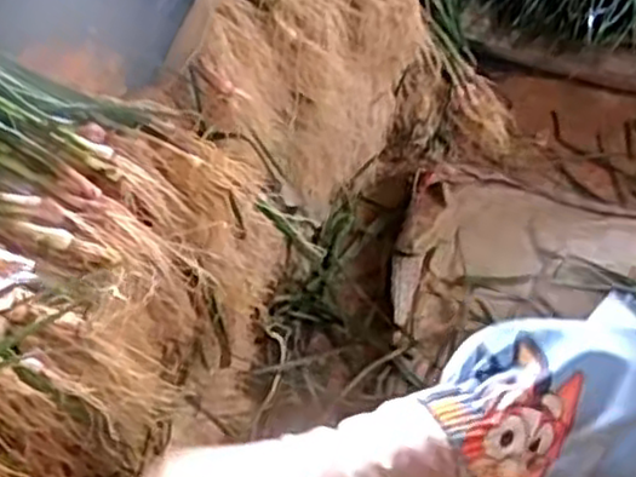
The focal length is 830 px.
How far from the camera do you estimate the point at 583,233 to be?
1083 millimetres

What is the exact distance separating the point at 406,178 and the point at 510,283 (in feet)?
0.654

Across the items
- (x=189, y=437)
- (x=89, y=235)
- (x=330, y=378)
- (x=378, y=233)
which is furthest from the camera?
(x=378, y=233)

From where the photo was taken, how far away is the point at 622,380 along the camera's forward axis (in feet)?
1.074

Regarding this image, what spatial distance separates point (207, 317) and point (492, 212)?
0.564 m

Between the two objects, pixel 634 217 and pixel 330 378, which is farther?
pixel 634 217

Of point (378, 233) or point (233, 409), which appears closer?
point (233, 409)

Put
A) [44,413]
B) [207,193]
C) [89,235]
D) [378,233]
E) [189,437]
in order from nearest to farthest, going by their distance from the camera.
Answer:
1. [44,413]
2. [89,235]
3. [207,193]
4. [189,437]
5. [378,233]

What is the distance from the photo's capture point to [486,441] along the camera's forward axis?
31.9 centimetres

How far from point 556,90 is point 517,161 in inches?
8.10

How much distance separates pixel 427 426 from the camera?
32.3cm

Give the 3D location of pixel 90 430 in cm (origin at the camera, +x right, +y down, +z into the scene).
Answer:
(-13.1, 11.0, 48.3)

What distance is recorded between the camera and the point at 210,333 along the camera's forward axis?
2.075 feet

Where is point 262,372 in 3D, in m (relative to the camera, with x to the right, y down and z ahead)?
(-0.058, 0.137, 0.873)

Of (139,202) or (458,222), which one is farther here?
(458,222)

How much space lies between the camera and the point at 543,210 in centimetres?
110.6

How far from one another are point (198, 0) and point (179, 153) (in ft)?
0.673

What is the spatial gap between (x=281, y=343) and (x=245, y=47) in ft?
1.051

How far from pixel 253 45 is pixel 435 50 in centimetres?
39.8

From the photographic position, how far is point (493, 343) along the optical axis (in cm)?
35.8

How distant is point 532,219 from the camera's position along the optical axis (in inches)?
42.93

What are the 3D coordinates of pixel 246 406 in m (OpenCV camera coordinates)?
(-0.072, 0.165, 0.840)

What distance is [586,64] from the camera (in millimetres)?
1303
